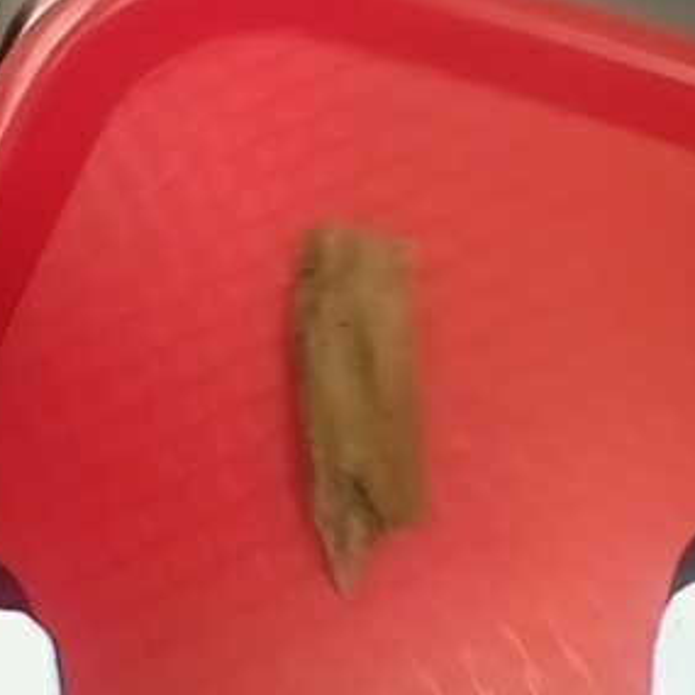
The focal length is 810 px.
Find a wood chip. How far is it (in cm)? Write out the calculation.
Location: (359, 393)
Endpoints: (347, 231), (368, 554)
Apparent size = sqrt((368 - 347)^2 + (554 - 231)^2) = 324 px
Real size ≈ 6.4 cm
Distance from the camera = focal length * real size / apparent size = 810 * 6.4 / 324 = 16.0 cm
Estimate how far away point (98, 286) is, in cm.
16.6
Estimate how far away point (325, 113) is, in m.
0.18
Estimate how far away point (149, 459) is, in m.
0.16
